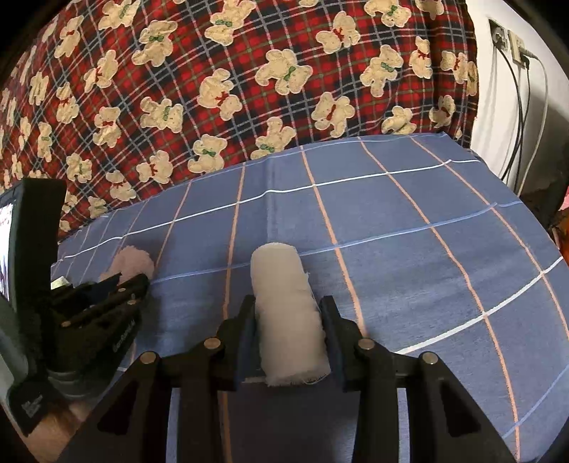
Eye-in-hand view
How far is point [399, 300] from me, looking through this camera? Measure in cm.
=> About 12.8 cm.
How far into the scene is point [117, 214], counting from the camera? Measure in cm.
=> Roughly 31.4 cm.
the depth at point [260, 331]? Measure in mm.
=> Looks like 104 mm.
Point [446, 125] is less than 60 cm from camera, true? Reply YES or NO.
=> YES
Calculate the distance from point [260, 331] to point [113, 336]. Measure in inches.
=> approx 3.2 in
